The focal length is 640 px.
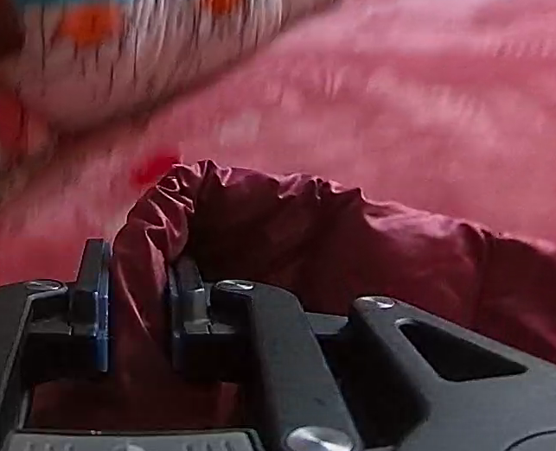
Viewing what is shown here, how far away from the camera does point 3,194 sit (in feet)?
2.41

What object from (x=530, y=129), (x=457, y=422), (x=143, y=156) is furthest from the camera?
(x=143, y=156)

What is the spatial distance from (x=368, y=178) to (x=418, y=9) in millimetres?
447

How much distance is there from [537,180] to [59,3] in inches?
20.89

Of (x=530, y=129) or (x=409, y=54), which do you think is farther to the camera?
(x=409, y=54)

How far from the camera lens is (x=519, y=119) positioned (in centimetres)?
52.2

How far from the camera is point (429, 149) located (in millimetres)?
532

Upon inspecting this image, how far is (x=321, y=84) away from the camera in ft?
2.35

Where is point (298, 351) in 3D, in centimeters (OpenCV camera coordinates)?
(0.3, 1.7, 8.5)

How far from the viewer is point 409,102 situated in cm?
61.6

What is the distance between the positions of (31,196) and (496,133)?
518mm

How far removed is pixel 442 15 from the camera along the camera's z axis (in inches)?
31.83

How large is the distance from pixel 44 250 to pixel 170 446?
22.65 inches

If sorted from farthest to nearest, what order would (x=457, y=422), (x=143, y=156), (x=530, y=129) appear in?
1. (x=143, y=156)
2. (x=530, y=129)
3. (x=457, y=422)

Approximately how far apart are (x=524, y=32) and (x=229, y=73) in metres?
0.40

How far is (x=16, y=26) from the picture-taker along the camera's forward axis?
2.197 feet

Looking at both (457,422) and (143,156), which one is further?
(143,156)

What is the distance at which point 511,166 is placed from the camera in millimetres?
475

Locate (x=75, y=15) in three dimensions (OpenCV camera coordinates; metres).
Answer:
(-0.225, -0.235, 0.661)

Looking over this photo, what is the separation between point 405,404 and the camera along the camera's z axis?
0.245 feet

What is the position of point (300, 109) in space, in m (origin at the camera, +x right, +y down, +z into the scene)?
(0.025, -0.125, 0.684)

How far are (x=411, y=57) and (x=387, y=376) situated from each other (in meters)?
0.67

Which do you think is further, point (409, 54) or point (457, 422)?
point (409, 54)
